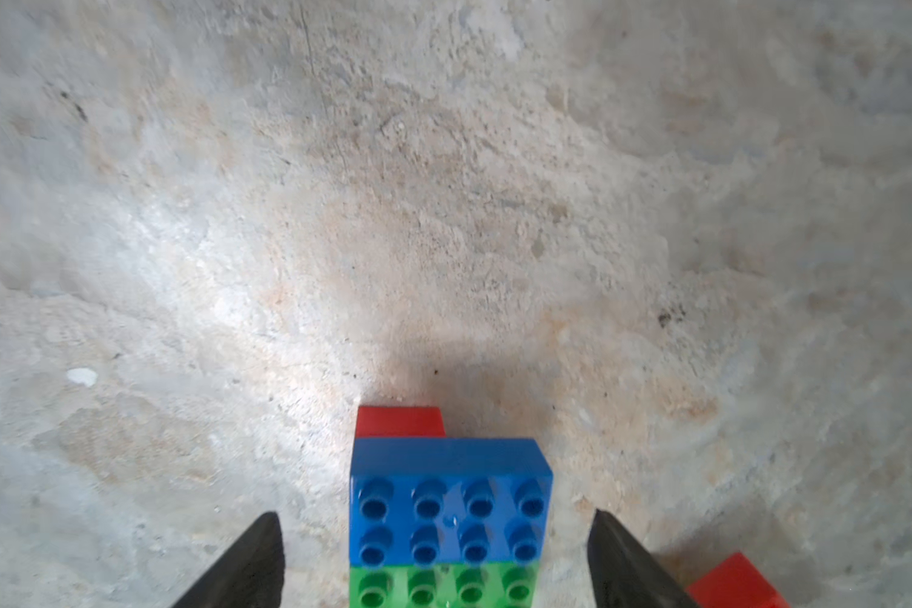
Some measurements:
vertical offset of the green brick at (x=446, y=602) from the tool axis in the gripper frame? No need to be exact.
down: 6 centimeters
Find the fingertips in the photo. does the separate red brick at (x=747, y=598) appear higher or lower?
lower
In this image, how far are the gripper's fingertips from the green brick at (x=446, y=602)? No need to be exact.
6 centimeters
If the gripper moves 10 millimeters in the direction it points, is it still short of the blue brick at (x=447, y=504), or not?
yes
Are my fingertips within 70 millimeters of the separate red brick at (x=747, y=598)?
no
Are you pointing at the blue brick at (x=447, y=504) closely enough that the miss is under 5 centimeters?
yes
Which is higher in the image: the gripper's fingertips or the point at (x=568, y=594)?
the gripper's fingertips
